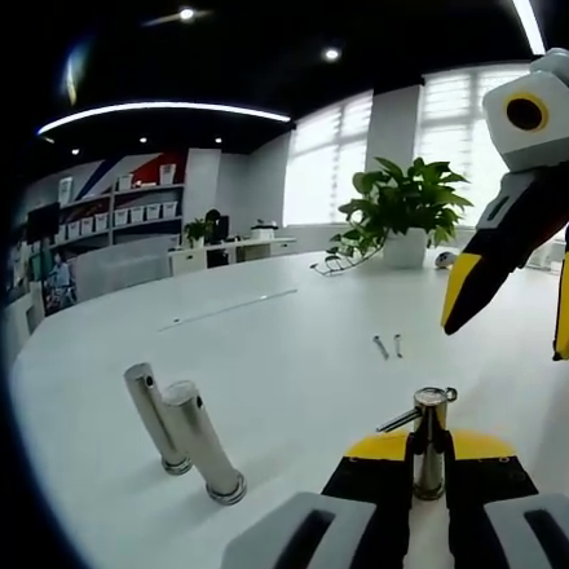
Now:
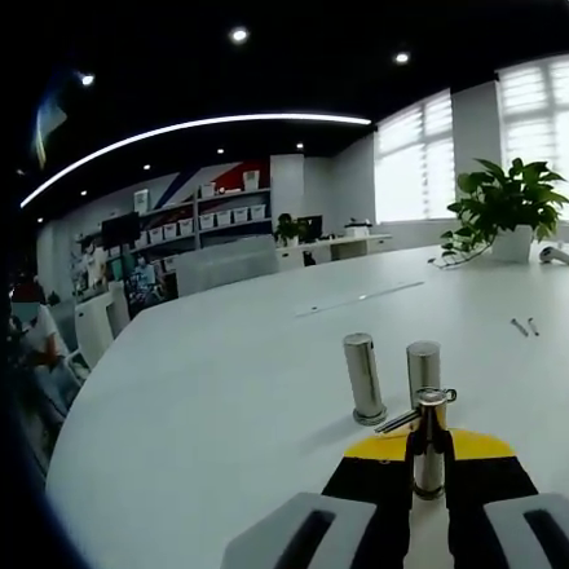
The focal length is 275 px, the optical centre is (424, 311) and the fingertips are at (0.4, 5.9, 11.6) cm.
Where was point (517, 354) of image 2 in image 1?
[373, 380]
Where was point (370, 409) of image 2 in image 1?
[173, 457]
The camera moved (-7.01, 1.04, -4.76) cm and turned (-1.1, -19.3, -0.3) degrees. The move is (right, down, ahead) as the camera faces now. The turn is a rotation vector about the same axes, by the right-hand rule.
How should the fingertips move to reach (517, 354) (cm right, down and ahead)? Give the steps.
Same point in image 1: (373, 380)
Lens distortion: too large to triangulate
Estimated depth ≈ 27.6 cm
Right of the camera ≈ 9.8 cm
Down from the camera ≈ 4.6 cm
Offset = (right, down, depth) - fingertips = (9.8, 4.6, 27.6) - (0.4, 5.9, 11.6) = (9.4, -1.3, 16.0) cm
Would closing now pinch that exact spot? no
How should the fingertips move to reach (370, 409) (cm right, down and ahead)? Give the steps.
Same point in image 1: (173, 457)
Lens distortion: too large to triangulate
Estimated depth ≈ 18.3 cm
Right of the camera ≈ -3.9 cm
Down from the camera ≈ 6.9 cm
Offset = (right, down, depth) - fingertips = (-3.9, 6.9, 18.3) - (0.4, 5.9, 11.6) = (-4.3, 1.0, 6.7) cm
Would closing now pinch that exact spot? no
